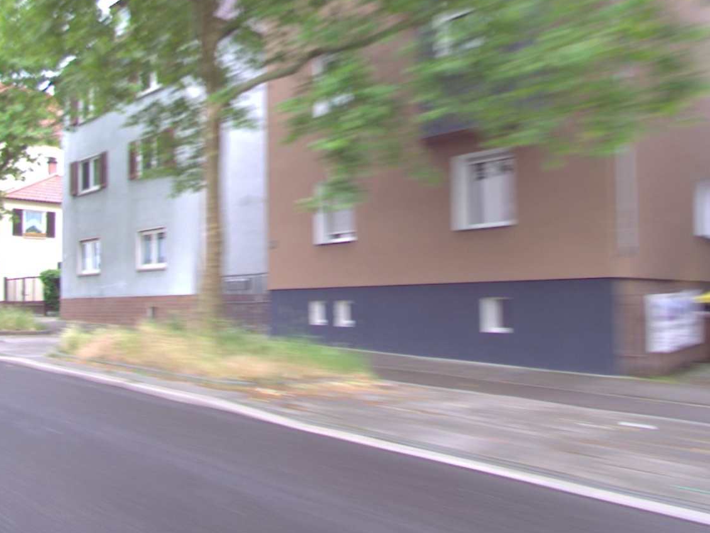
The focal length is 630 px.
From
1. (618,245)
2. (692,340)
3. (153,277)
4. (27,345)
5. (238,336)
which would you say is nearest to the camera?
(238,336)

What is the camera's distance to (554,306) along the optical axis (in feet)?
37.8

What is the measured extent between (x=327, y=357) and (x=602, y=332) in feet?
16.3

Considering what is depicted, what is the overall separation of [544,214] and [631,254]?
1.67 m

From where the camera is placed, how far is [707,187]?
613 inches

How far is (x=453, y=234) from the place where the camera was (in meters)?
13.0

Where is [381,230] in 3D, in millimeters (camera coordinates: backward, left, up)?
(-14324, -613, 789)

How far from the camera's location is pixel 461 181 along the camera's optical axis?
13101mm

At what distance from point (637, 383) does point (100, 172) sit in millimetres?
20625

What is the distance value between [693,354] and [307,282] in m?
8.77

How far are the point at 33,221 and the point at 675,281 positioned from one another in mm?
30824

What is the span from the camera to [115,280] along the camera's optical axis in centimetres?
2301

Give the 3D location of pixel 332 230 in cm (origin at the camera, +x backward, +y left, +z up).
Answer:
(-1590, 56, 88)

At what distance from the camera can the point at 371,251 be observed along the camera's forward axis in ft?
47.6

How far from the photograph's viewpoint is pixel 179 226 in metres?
20.3

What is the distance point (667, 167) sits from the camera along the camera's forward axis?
42.8 feet

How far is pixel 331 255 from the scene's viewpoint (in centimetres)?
1541

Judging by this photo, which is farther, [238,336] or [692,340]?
[692,340]

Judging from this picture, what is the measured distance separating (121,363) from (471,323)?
6.66 m

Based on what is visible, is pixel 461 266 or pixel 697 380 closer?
pixel 697 380

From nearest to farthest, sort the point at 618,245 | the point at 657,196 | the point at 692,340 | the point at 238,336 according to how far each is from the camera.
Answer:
the point at 238,336 < the point at 618,245 < the point at 692,340 < the point at 657,196

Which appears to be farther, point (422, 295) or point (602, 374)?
point (422, 295)

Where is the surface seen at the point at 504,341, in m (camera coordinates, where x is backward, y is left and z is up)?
(-12.20, -2.93, -1.42)
